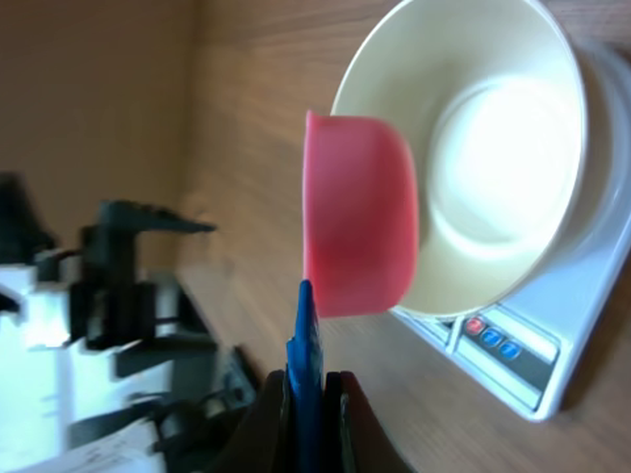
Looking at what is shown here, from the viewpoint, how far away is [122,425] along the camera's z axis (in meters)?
0.55

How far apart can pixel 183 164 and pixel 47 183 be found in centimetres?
26.5

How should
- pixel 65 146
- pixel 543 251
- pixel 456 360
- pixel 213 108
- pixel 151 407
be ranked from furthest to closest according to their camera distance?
pixel 65 146
pixel 213 108
pixel 151 407
pixel 456 360
pixel 543 251

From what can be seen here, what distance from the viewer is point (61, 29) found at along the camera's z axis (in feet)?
2.43

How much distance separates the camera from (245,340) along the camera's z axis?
0.69m

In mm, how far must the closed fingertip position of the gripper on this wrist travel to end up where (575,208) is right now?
124

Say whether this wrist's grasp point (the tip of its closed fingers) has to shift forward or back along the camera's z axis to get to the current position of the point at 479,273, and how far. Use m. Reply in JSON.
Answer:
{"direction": "forward", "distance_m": 0.154}

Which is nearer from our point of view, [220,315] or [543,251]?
[543,251]

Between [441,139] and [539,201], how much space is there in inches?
3.20

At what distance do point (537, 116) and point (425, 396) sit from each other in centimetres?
24.3

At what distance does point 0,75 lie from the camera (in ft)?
2.38

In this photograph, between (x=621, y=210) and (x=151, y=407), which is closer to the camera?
(x=621, y=210)

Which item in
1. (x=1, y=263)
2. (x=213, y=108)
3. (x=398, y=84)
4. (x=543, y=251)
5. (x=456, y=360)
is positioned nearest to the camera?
(x=543, y=251)

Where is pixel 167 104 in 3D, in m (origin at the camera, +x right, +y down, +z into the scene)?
(-0.305, -0.273, 0.877)

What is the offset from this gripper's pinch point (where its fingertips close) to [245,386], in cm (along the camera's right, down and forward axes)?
(-10.4, 18.9, 53.7)

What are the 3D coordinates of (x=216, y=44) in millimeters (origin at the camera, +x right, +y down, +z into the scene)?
(-173, -336, 740)

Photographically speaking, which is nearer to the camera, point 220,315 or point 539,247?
point 539,247

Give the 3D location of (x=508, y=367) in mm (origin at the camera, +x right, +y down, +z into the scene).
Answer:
(124, 84, 273)

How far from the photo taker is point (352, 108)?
0.913 ft

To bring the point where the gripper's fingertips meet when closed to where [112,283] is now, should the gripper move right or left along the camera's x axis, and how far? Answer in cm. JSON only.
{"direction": "left", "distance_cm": 15.8}

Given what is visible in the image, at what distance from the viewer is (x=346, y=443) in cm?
6.6

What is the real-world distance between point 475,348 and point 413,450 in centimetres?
14.1

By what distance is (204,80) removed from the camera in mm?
803

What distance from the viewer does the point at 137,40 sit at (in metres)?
0.80

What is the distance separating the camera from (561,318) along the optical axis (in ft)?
0.78

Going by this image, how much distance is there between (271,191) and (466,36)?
383mm

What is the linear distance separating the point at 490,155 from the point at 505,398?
159 millimetres
